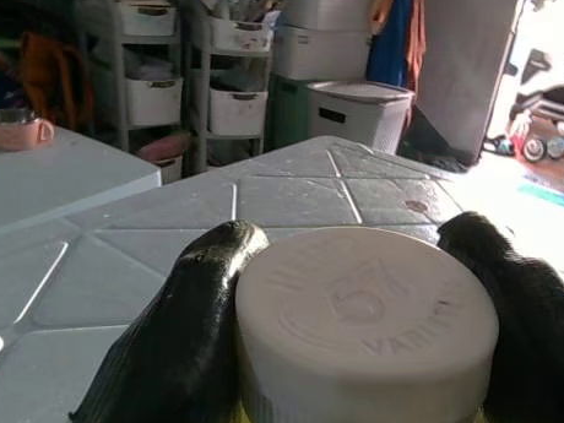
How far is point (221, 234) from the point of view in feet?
0.29

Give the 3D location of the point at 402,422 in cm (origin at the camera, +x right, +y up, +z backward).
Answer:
(1.5, -2.6, -6.0)

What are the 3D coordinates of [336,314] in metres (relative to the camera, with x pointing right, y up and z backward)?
(0.008, -0.014, -0.068)

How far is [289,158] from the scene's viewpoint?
562 mm

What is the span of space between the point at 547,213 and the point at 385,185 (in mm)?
169

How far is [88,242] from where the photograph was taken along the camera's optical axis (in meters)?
0.35

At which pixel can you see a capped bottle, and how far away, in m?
(364,347), 0.062 m

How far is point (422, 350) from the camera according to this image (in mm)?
62

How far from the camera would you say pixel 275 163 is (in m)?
0.54

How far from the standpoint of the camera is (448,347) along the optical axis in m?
0.06

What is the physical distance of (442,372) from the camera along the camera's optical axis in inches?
2.34

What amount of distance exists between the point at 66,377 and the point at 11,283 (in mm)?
90

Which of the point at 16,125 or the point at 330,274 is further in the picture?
the point at 16,125

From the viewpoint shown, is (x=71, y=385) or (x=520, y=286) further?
(x=71, y=385)

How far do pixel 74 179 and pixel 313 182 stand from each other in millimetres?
718

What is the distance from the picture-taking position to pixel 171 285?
7.3cm

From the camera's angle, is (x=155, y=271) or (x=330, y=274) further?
(x=155, y=271)

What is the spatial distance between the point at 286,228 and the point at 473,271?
1.060 feet
